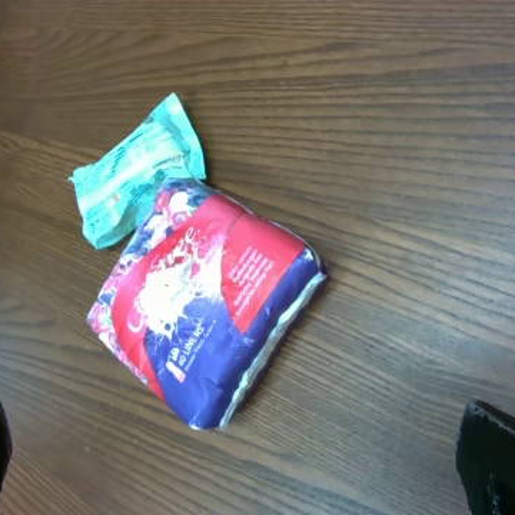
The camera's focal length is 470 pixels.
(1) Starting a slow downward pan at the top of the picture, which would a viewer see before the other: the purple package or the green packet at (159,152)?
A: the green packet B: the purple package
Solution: A
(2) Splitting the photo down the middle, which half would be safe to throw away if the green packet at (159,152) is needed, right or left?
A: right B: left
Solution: A
